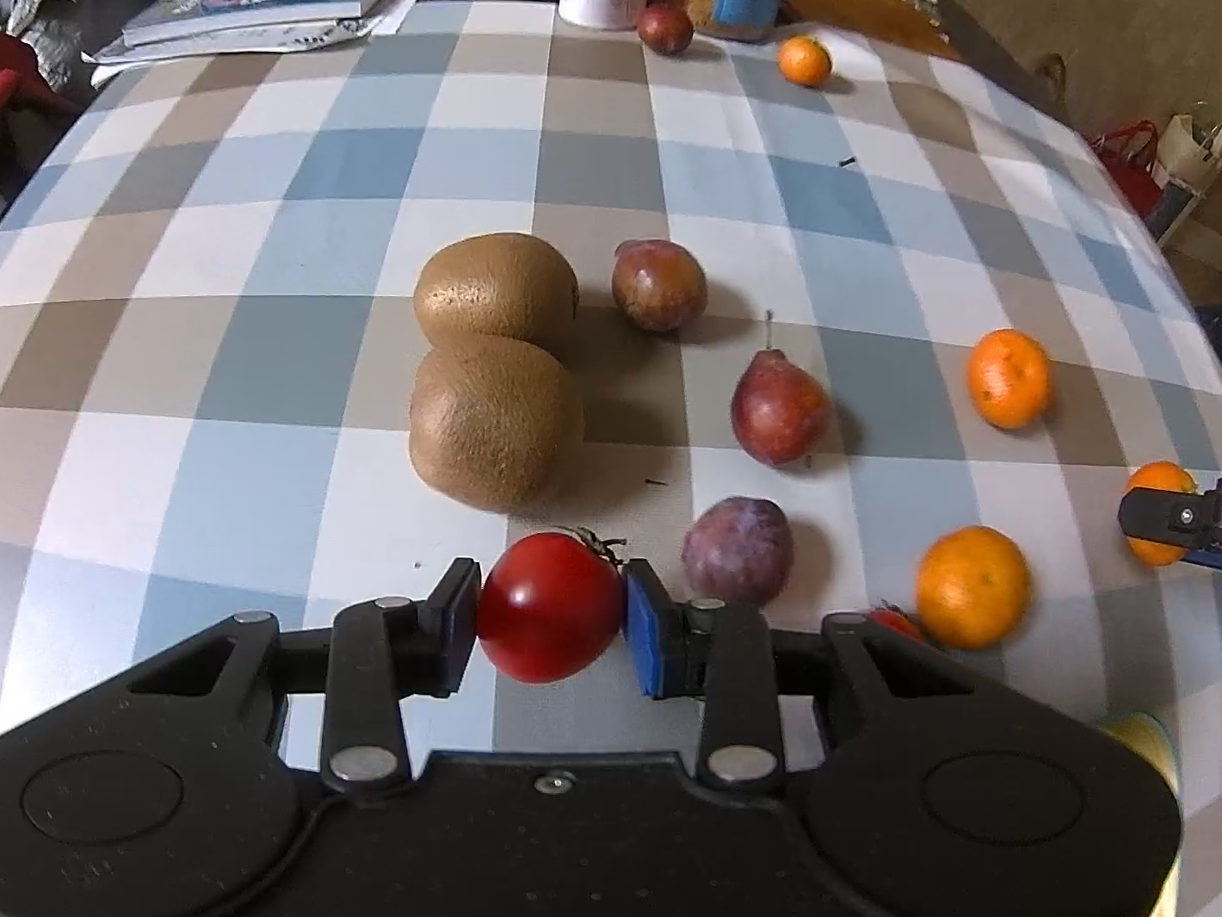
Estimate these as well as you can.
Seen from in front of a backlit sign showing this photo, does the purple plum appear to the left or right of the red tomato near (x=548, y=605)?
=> Right.
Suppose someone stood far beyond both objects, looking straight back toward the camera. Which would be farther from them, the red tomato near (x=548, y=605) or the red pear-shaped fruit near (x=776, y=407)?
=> The red tomato.
